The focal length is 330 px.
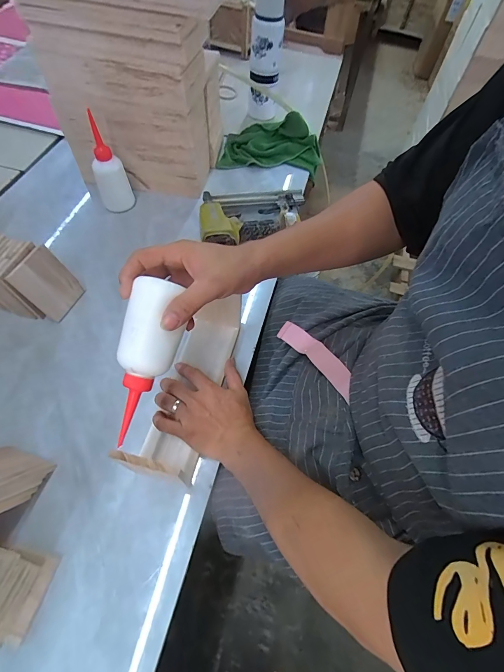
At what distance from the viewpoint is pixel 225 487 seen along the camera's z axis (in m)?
0.44

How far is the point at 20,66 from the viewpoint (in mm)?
966

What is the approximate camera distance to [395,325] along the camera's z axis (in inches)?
13.44

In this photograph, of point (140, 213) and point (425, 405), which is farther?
point (140, 213)

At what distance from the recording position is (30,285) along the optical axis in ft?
1.62

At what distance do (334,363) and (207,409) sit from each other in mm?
180

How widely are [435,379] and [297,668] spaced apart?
1.01 m

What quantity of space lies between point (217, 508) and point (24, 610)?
0.22 metres

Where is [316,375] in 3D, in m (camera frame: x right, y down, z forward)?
(0.088, 0.054, 0.444)

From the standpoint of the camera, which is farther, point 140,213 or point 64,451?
point 140,213

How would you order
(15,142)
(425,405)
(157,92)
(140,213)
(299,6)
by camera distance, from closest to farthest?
(425,405)
(157,92)
(140,213)
(15,142)
(299,6)

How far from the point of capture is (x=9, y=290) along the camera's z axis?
0.48m

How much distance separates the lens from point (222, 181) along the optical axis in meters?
0.75

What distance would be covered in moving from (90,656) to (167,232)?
65.3 centimetres

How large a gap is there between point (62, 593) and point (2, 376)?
292 mm

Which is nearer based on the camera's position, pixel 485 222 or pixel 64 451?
pixel 485 222

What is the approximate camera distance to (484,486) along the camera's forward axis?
0.20 metres

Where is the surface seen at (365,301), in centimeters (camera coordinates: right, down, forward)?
(17.8, -5.4, 51.5)

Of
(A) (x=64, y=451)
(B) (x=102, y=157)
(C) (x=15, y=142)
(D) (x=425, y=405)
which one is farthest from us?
(C) (x=15, y=142)

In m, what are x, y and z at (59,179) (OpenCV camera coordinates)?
(-0.425, -0.345, 0.725)

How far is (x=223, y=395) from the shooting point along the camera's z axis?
441mm

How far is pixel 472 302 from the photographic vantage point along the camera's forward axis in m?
0.22

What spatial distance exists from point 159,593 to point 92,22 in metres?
0.78
